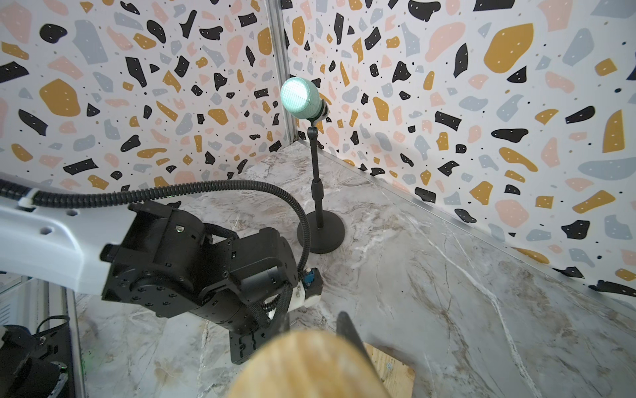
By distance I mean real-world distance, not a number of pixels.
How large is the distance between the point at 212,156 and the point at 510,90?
29.58 inches

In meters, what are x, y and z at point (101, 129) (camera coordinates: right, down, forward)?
(-0.492, -0.147, 0.518)

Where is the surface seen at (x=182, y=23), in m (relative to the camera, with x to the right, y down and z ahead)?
(-0.315, -0.392, 0.538)

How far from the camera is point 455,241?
1.634 ft

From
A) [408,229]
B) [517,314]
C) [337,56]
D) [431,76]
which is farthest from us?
[337,56]

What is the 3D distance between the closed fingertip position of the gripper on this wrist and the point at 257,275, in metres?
0.148

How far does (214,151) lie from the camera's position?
0.725m

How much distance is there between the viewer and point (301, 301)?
12.43 inches

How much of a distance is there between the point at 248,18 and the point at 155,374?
2.581 ft

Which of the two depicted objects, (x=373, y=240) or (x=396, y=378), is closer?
(x=396, y=378)

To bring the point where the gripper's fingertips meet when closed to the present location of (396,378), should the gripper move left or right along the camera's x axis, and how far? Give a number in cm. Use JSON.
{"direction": "right", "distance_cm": 11.5}

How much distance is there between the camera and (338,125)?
0.712m

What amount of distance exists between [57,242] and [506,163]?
24.77 inches

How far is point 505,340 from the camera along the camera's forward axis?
1.193 ft

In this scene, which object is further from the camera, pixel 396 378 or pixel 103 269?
pixel 396 378

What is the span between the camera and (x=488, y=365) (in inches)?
13.53

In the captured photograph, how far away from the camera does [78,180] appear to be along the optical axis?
52.6 centimetres

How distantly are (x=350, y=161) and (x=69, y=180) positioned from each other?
734 mm

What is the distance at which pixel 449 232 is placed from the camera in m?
0.518

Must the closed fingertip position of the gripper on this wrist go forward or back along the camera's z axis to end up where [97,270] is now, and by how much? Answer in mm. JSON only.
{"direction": "forward", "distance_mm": 69}

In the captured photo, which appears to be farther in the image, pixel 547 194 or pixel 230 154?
pixel 230 154

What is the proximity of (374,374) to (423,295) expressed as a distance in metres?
0.419

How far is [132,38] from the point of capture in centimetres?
49.2

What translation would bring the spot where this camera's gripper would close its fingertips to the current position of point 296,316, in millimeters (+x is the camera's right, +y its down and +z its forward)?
(-31, 156, 320)

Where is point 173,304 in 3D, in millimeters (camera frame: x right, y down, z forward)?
(-125, 89, 199)

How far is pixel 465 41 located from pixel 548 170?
259 mm

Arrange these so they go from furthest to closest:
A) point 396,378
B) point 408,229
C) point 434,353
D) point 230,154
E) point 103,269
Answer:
1. point 230,154
2. point 408,229
3. point 434,353
4. point 396,378
5. point 103,269
